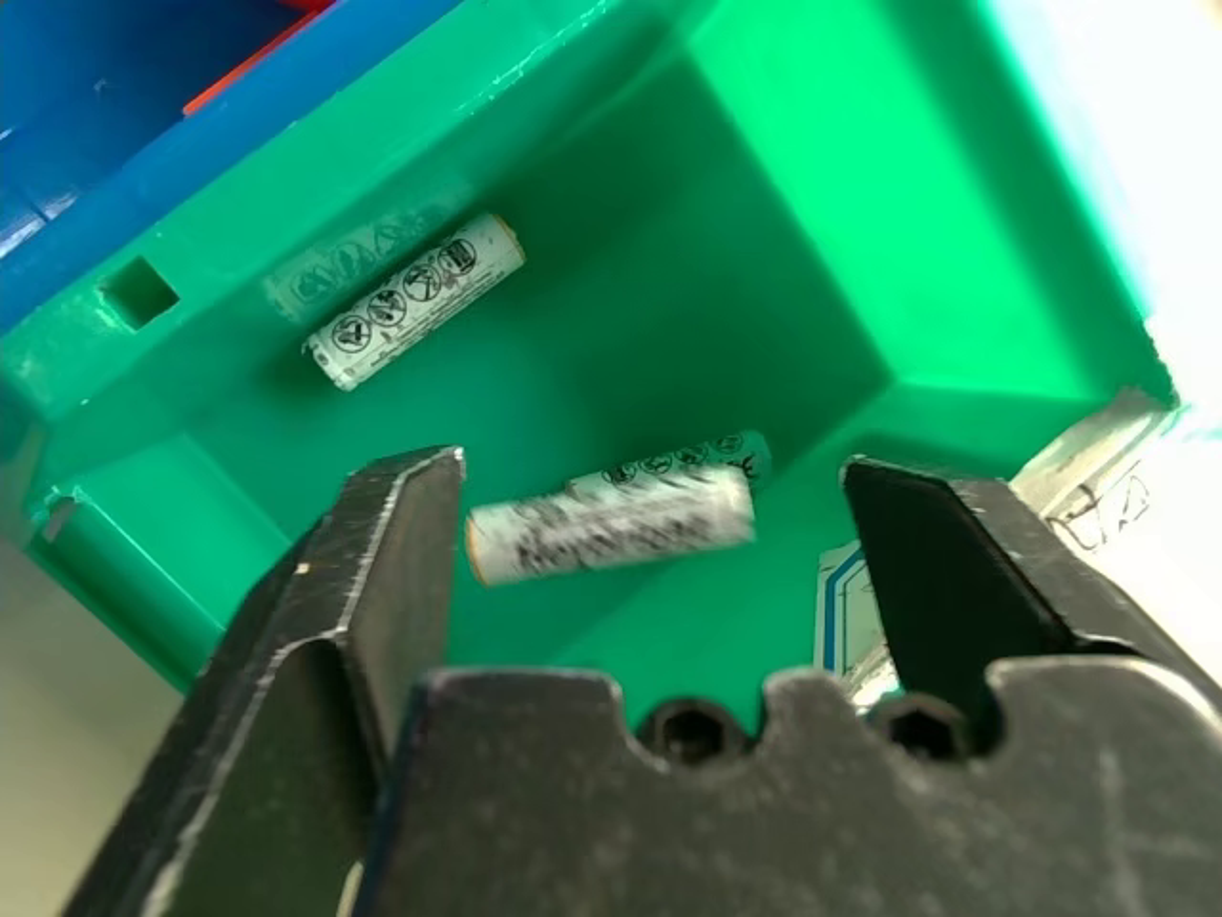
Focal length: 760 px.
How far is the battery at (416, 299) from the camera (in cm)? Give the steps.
Real size ≈ 5.5 cm
Opposite edges: (323, 368), (510, 232)
Apparent size = √((510 - 323)² + (368 - 232)²) = 231 px
Depth = focal length · real size / apparent size = 760 · 5.5 / 231 = 18.1 cm
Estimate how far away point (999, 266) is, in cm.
15.1
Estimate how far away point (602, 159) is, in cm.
19.9
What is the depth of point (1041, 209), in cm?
13.2
